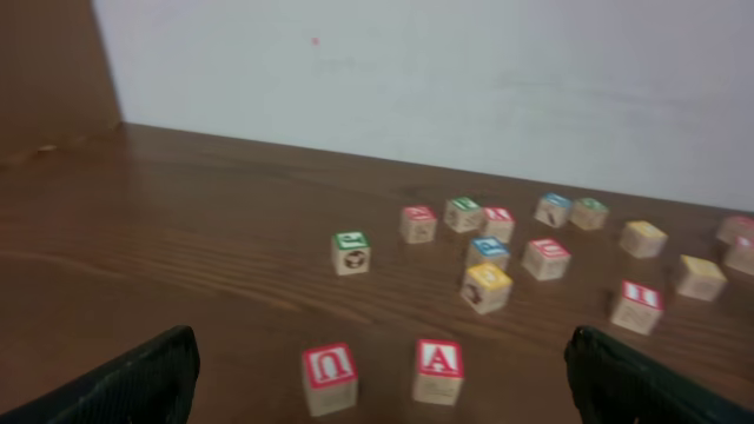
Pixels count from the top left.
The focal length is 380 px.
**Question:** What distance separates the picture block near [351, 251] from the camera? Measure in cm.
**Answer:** roughly 36.2 cm

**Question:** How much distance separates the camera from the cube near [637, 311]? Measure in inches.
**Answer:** roughly 13.1 in

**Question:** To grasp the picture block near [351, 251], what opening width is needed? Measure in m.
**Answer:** roughly 0.036 m

